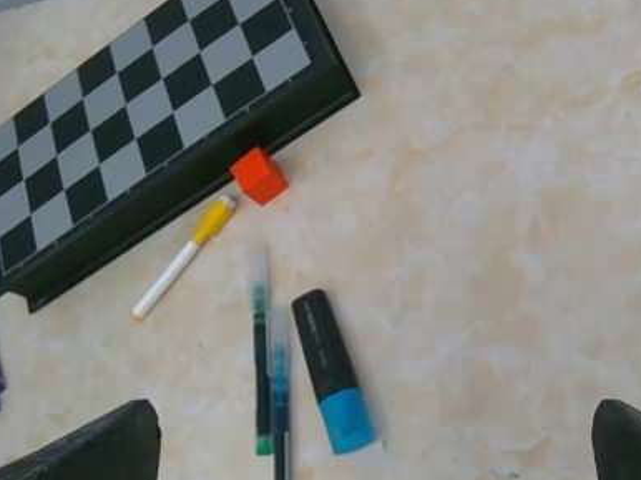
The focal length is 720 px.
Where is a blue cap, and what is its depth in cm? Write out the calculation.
Location: (344, 406)
Edges: (337, 392), (356, 449)
Size in the image = √((356 − 337)² + (449 − 392)²) = 60 px
True size ≈ 3.5 cm
Distance from the camera = focal length × true size / size in the image = 720 × 3.5 / 60 = 42.0 cm
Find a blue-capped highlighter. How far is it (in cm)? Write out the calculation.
Location: (319, 333)
Edges: (305, 294), (356, 449)
Size in the image = √((356 − 305)² + (449 − 294)²) = 163 px
True size ≈ 10.4 cm
Distance from the camera = focal length × true size / size in the image = 720 × 10.4 / 163 = 45.9 cm
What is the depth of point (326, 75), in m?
0.48
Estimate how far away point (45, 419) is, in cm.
53.4
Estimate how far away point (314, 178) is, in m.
0.50
